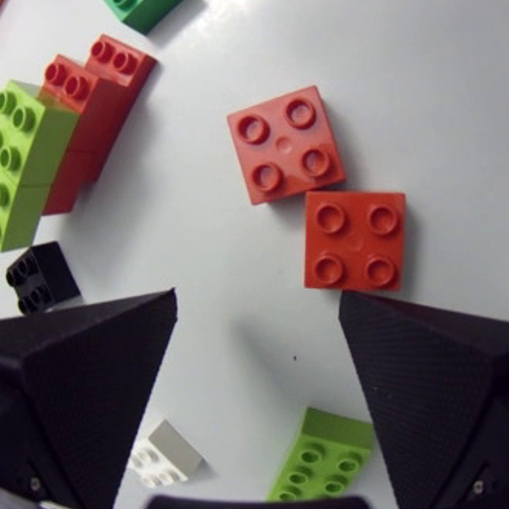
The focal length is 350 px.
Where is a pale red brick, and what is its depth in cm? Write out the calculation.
Position in the image: (287, 144)
Opposite edges: (271, 100), (299, 193)
Apparent size = √((299 − 271)² + (193 − 100)²) = 97 px
Real size ≈ 3.1 cm
Distance from the camera = focal length × real size / apparent size = 350 × 3.1 / 97 = 11.2 cm
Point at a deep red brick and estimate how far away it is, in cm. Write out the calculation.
Position in the image: (353, 239)
Opposite edges: (353, 291), (355, 192)
Apparent size = √((355 − 353)² + (291 − 192)²) = 99 px
Real size ≈ 3.1 cm
Distance from the camera = focal length × real size / apparent size = 350 × 3.1 / 99 = 11.0 cm
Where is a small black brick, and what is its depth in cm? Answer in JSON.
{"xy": [43, 276], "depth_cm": 14.4}
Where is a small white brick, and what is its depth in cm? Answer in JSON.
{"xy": [164, 452], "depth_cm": 13.7}
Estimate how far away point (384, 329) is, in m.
0.085
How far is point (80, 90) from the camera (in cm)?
11.5
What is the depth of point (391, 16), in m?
0.112
